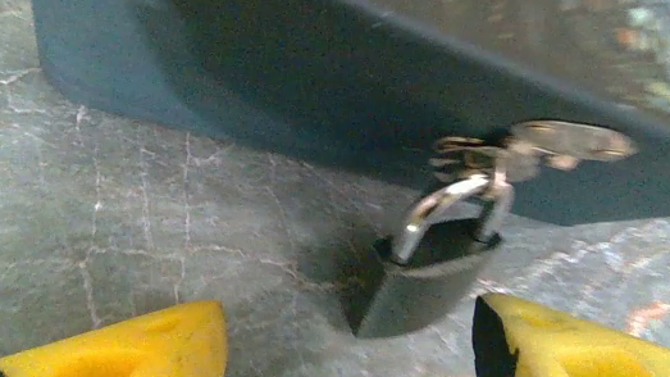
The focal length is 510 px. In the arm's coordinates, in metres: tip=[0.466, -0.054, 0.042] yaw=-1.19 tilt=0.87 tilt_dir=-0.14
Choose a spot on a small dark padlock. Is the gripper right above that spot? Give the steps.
Small dark padlock: at (431, 286)
Going straight down, the gripper lands at: (285, 314)
Error right in the image ~ 0.021 m
Error up in the image ~ 0.007 m
Image right, in the arm's axes = (cos(yaw), sin(yaw)) = (cos(-1.19), sin(-1.19)) = (0.372, -0.928)
Image up, in the arm's axes = (-sin(yaw), cos(yaw)) = (0.928, 0.372)
Move = error right * image right + error up * image up = 0.021 * (0.372, -0.928) + 0.007 * (0.928, 0.372) = (0.014, -0.017) m
Goal = tip + move = (0.466, -0.054) + (0.014, -0.017) = (0.480, -0.071) m
Distance to move = sqrt(0.014**2 + (-0.017)**2) = 0.022 m
Lined up (within 0.02 m)? 0.022 >= 0.02, so no
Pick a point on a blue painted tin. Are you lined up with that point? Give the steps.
Blue painted tin: at (360, 19)
Going straight down, the gripper lands at: (285, 314)
Error right in the image ~ -0.022 m (as if seen from straight overhead; perspective puts the point's pixel right of the landing spot)
Error up in the image ~ 0.036 m
Image right, in the arm's axes = (cos(yaw), sin(yaw)) = (cos(-1.19), sin(-1.19)) = (0.372, -0.928)
Image up, in the arm's axes = (-sin(yaw), cos(yaw)) = (0.928, 0.372)
Move = error right * image right + error up * image up = -0.022 * (0.372, -0.928) + 0.036 * (0.928, 0.372) = (0.025, 0.034) m
Goal = tip + move = (0.466, -0.054) + (0.025, 0.034) = (0.491, -0.020) m
Distance to move = sqrt(0.025**2 + 0.034**2) = 0.042 m
Lined up (within 0.02 m)? 0.042 >= 0.02, so no
